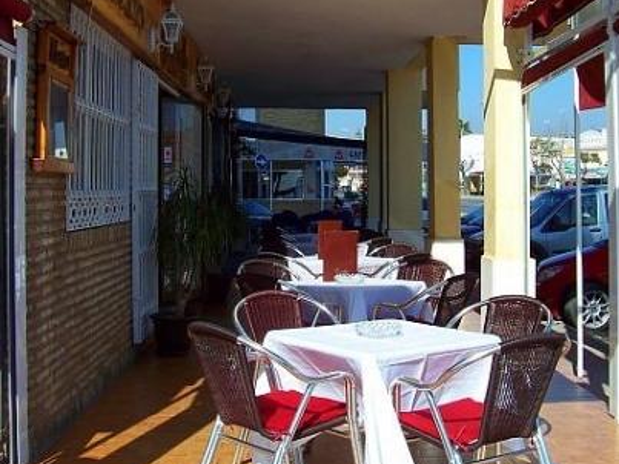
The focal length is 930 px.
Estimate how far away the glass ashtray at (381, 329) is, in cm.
446.5
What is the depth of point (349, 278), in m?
6.852
